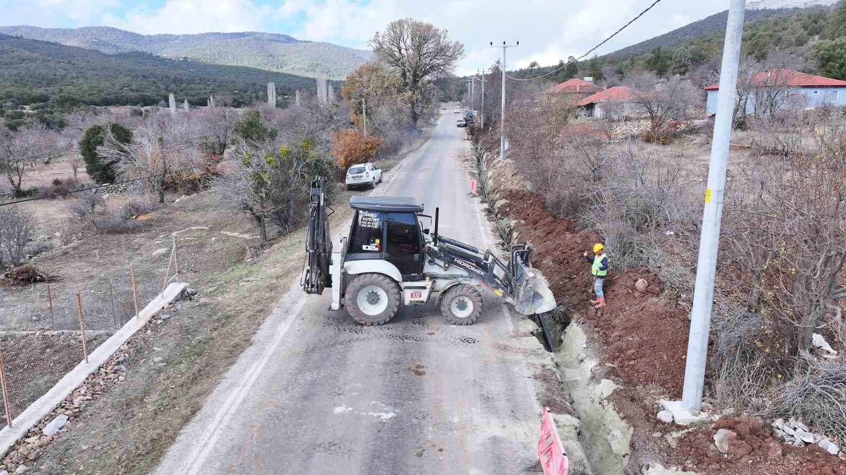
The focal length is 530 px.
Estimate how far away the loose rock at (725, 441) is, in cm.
631.2
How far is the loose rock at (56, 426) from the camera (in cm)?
744.9
